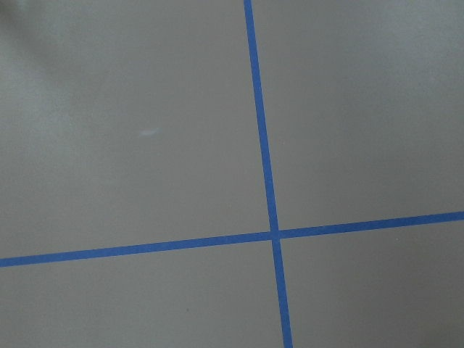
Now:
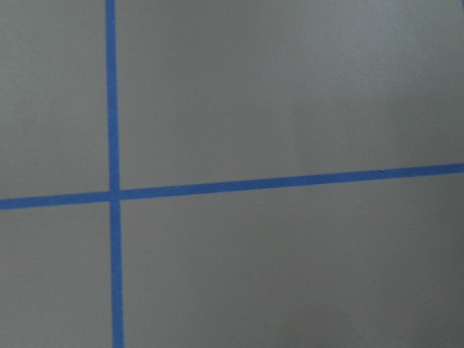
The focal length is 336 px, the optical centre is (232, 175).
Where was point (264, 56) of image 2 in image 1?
[390, 110]
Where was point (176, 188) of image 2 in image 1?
[324, 227]
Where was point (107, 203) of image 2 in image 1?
[270, 241]
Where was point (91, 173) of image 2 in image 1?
[255, 217]
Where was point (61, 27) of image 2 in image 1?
[219, 97]
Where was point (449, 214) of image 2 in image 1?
out of view
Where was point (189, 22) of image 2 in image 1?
[323, 86]
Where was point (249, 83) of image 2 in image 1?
[378, 134]
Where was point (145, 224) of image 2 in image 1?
[301, 258]
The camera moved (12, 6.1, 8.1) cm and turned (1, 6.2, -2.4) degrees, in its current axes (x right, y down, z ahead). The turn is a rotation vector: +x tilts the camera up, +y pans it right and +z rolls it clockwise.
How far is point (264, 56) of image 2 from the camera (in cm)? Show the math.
Match in image 1: (390, 110)
Lens distortion: small
Without the rotation = (390, 110) rotated by (-1, -6.2, 2.4) degrees = (350, 124)
Shift in x = 350 - 264 = 86 px
Pixels from centre = 350 - 232 = 118 px
Depth = (focal length · move right - pixels from centre · move ahead) / shift = (336 · 12 - 118 · 8.1) / 86 = (4032 - 955.8) / 86 = 3076.2 / 86 = 35.8 cm
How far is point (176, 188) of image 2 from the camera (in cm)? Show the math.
Match in image 1: (324, 227)
Lens distortion: small
Without the rotation = (324, 227) rotated by (-1, -6.2, 2.4) degrees = (284, 235)
Shift in x = 284 - 176 = 108 px
Pixels from centre = 284 - 232 = 52 px
Depth = (focal length · move right - pixels from centre · move ahead) / shift = (336 · 12 - 52 · 8.1) / 108 = (4032 - 421.2) / 108 = 3610.8 / 108 = 33.4 cm
